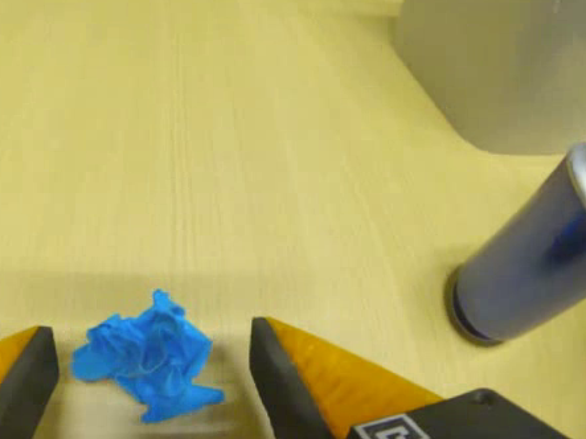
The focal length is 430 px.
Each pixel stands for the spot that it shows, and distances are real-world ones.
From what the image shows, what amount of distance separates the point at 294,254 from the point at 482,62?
0.727ft

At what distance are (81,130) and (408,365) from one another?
0.24m

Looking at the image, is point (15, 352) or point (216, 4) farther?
point (216, 4)

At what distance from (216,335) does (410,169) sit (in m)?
0.17

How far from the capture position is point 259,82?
1.000 ft

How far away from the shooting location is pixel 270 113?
28.5cm

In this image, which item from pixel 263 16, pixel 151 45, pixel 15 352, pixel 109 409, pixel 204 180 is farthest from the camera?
pixel 263 16

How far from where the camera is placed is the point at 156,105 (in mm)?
265

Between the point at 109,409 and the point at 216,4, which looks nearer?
the point at 109,409

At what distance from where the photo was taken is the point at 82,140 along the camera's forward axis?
9.05 inches

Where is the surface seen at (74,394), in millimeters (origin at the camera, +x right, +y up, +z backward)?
(-82, -88, -148)

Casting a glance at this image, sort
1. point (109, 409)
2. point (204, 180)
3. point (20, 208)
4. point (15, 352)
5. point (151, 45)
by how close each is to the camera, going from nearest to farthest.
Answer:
point (15, 352), point (109, 409), point (20, 208), point (204, 180), point (151, 45)

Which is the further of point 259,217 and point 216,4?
point 216,4

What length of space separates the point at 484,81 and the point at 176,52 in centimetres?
25.1

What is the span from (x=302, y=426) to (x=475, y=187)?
240 millimetres

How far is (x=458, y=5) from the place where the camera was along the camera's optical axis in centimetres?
28.8

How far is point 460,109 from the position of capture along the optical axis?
12.46 inches

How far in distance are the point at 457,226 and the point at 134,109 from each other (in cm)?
23.0

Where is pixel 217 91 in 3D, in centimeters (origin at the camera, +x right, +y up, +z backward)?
(-5.2, 10.3, -28.7)

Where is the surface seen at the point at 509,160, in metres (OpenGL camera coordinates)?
(0.185, 0.044, -0.319)

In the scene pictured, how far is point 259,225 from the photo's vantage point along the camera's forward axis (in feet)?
0.74

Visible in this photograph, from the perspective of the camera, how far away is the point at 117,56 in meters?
0.29

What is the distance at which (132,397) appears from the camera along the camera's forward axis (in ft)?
0.51
